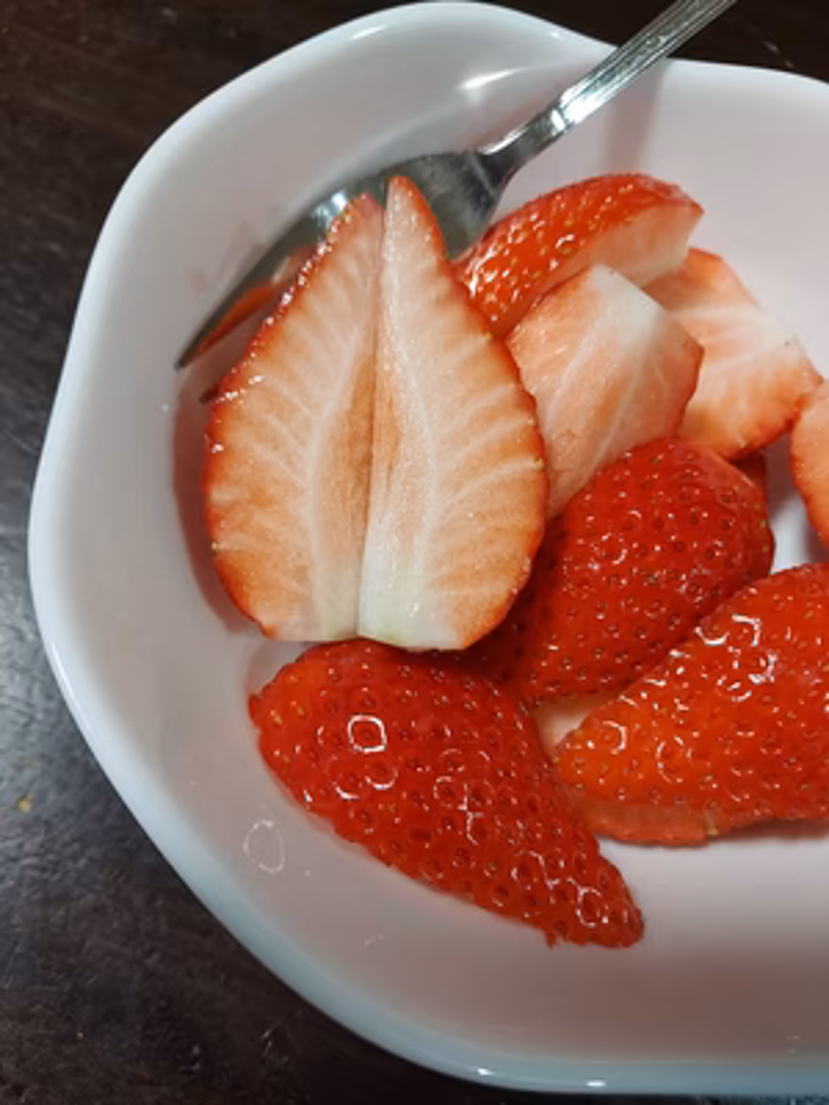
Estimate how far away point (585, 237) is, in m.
0.119
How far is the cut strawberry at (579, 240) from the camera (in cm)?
13.0
